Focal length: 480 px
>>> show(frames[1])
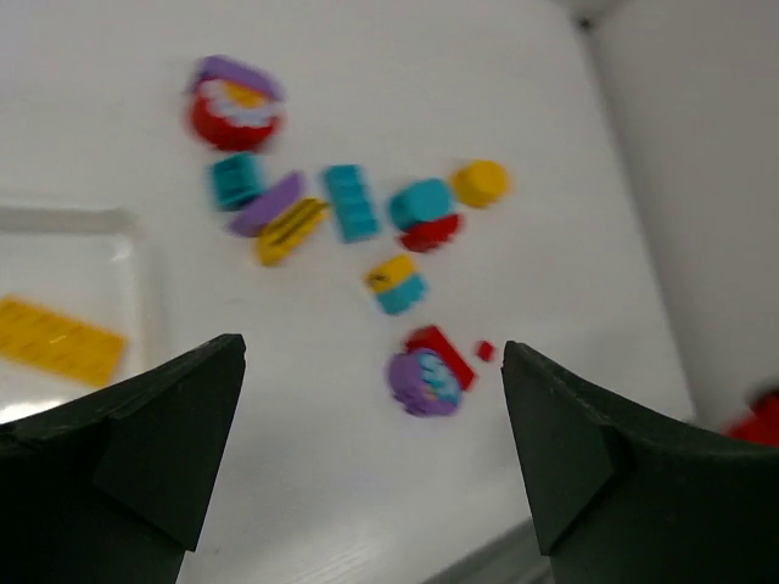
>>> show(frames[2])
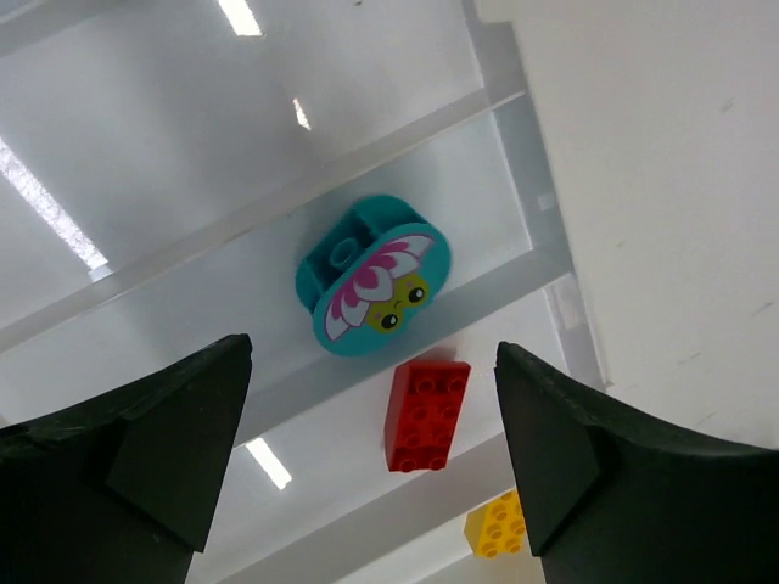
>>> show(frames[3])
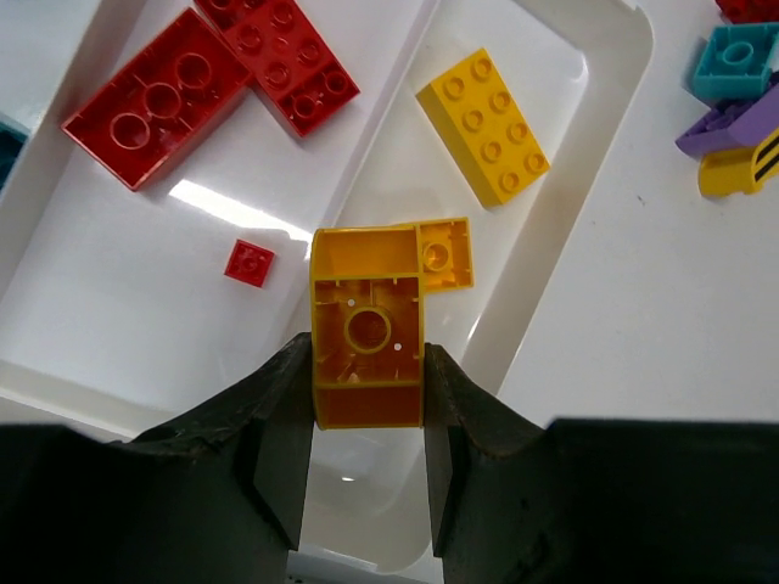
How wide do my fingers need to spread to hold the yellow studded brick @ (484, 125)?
Around 3.6 cm, I'd say.
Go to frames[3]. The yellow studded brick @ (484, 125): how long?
6.2 cm end to end.
